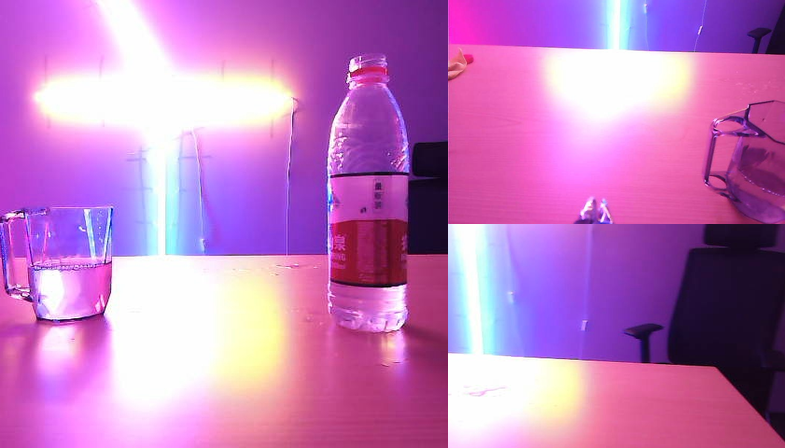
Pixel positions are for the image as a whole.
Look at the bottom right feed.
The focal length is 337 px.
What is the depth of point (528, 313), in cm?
182.6
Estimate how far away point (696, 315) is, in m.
1.47
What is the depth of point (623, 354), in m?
1.87
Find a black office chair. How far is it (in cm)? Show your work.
Position in the image: (733, 299)
Edges: (676, 306), (781, 312)
Apparent span = sqrt((781 - 676)^2 + (312 - 306)^2) = 105 px
Physical span: about 42.0 cm
Distance from the camera = focal length * physical span / apparent span = 337 * 42.0 / 105 = 134.8 cm
